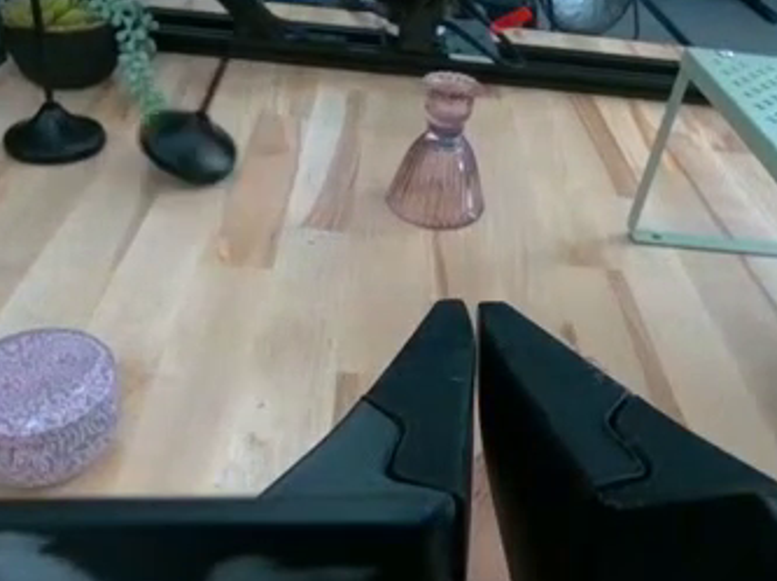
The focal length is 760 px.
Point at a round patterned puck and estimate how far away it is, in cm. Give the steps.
Position in the image: (33, 395)
Endpoints: (21, 332), (51, 483)
Size in the image = √((51 - 21)² + (483 - 332)²) = 154 px
Real size ≈ 6.5 cm
Depth = focal length × real size / size in the image = 760 × 6.5 / 154 = 32.1 cm
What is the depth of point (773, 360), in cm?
43.1
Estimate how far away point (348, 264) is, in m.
0.462
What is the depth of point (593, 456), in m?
0.064
